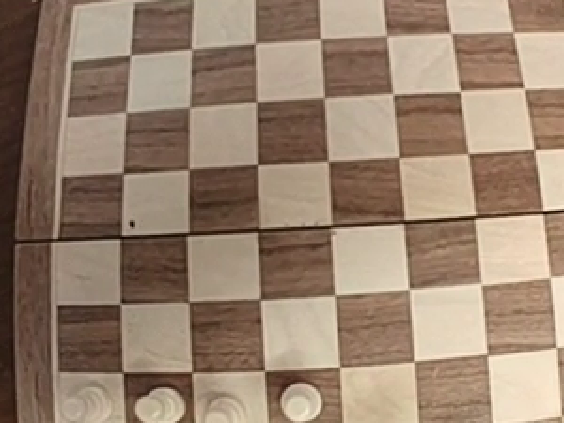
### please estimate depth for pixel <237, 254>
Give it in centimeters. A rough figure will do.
Estimated at 27 cm.

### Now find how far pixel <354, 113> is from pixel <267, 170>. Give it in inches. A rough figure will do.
Around 2 in.

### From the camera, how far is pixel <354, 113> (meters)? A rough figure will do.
Looks like 0.28 m.

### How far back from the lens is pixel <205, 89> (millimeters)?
I'd estimate 286 mm.

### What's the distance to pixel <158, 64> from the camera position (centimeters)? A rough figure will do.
That's 29 cm.

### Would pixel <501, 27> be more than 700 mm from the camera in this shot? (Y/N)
N.

